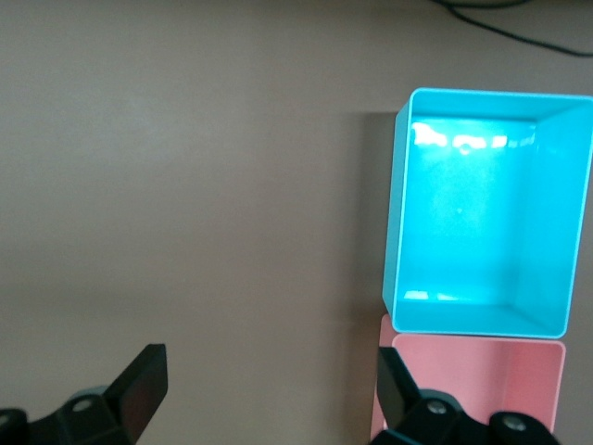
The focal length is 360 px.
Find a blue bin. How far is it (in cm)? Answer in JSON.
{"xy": [491, 173], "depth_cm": 56.4}
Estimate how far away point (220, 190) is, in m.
0.567
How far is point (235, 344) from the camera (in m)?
0.599
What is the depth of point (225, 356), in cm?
60.2
